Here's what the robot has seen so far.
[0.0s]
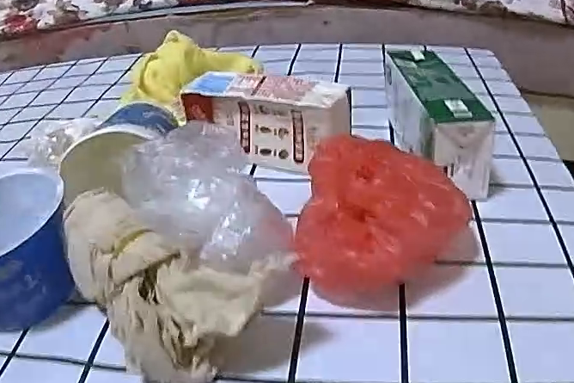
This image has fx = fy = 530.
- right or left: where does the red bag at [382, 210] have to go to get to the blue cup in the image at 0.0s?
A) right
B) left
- B
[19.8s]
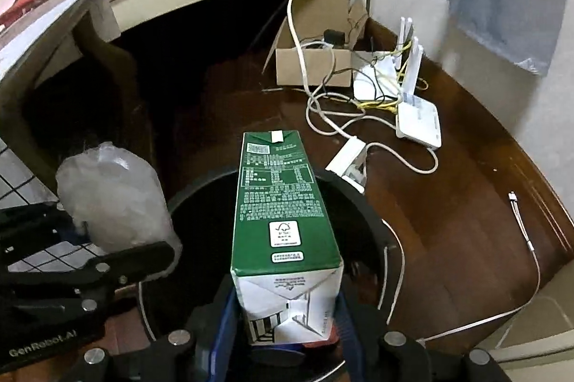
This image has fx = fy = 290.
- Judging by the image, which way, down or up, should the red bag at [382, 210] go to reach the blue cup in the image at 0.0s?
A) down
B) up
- A
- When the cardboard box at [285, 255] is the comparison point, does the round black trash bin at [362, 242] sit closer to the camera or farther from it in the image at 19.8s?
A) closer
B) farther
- B
